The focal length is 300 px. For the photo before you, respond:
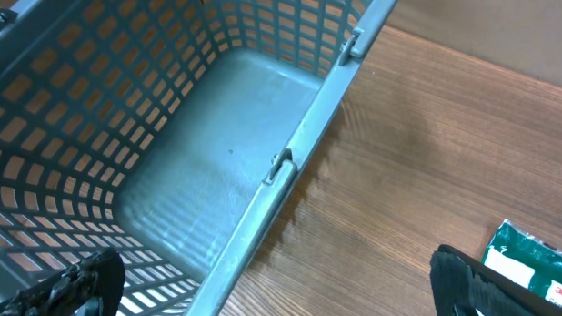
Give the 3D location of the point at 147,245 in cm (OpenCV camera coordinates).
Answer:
(-19.3, 12.7, 42.4)

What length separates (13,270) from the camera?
0.21 meters

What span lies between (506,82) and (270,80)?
40.1cm

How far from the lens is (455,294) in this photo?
0.273 ft

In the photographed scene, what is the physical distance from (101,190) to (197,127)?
16.7cm

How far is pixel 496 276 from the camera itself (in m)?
0.07

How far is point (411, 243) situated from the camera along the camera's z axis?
1.374 feet

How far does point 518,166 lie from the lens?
17.54 inches

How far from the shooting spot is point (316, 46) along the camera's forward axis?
43.2cm

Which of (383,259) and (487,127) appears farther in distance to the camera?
(487,127)

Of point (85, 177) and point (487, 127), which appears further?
point (487, 127)

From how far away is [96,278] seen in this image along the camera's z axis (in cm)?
7.1

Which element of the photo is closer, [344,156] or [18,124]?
[18,124]

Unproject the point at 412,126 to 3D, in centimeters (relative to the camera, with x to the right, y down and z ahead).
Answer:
(21.5, -5.2, 48.4)

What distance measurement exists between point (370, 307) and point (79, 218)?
0.39 meters

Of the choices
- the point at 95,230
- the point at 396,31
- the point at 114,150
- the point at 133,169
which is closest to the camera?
the point at 95,230

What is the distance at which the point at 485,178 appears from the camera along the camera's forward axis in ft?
1.45

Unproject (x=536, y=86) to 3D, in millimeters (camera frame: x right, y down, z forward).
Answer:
(427, -118, 491)

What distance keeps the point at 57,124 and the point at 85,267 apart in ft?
1.09

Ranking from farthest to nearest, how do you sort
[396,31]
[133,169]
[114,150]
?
[396,31] → [133,169] → [114,150]

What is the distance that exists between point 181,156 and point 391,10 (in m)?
0.36

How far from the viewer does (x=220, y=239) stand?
426 millimetres

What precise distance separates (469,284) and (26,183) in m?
0.41
